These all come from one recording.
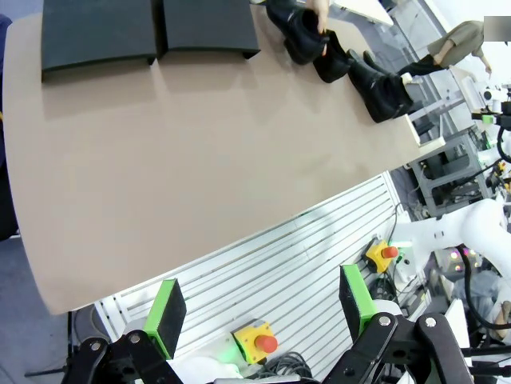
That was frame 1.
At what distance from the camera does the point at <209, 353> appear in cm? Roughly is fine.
57 centimeters.
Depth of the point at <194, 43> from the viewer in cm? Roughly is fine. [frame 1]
50 centimeters.
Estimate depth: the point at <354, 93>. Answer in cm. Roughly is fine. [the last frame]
84 centimeters.
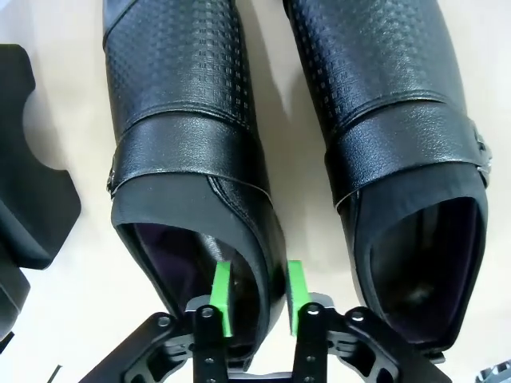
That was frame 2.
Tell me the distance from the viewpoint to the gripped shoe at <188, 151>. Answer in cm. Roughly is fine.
10 centimeters.
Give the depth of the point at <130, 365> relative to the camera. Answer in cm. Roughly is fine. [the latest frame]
7 centimeters.
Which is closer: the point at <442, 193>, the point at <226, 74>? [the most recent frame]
The point at <442, 193>.
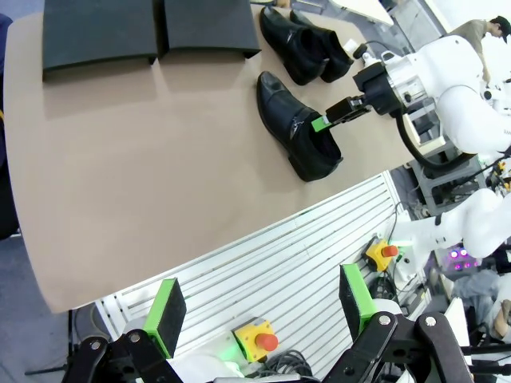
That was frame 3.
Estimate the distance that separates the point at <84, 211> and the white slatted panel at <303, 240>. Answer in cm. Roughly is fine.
55 centimeters.
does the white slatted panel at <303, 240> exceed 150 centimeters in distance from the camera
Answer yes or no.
No.
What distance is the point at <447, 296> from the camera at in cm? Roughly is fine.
206 centimeters.
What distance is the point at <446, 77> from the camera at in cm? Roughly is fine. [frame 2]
9 centimeters.
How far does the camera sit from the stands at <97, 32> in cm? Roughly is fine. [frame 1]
39 centimeters.
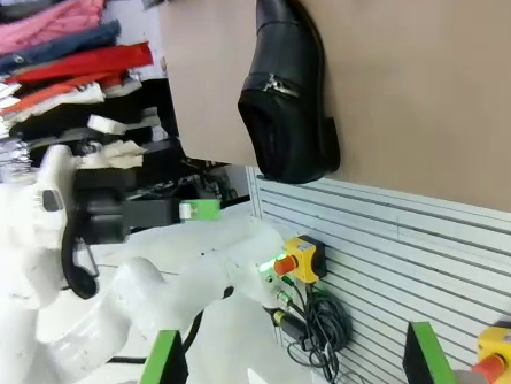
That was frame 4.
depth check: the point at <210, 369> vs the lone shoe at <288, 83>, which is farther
The point at <210, 369>.
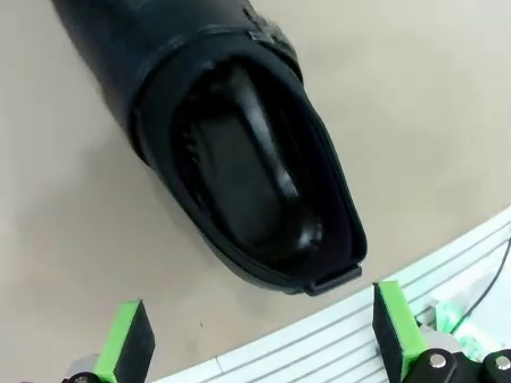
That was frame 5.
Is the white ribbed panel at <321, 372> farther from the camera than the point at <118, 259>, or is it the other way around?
The white ribbed panel at <321, 372>.
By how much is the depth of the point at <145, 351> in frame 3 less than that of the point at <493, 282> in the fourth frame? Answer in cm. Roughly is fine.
42 centimeters.
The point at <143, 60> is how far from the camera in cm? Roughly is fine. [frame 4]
203 centimeters.
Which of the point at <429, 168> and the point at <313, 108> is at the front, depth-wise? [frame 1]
The point at <313, 108>.
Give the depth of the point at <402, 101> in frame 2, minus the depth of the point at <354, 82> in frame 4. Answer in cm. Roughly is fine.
-38 centimeters.
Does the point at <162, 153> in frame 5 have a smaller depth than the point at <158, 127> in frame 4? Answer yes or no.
Yes.
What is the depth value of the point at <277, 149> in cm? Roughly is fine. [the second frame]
18 centimeters.
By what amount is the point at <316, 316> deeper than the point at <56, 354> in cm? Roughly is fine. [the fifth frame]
23 centimeters.
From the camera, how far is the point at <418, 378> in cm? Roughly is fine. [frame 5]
9 centimeters.
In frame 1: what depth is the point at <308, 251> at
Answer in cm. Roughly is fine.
77 centimeters.
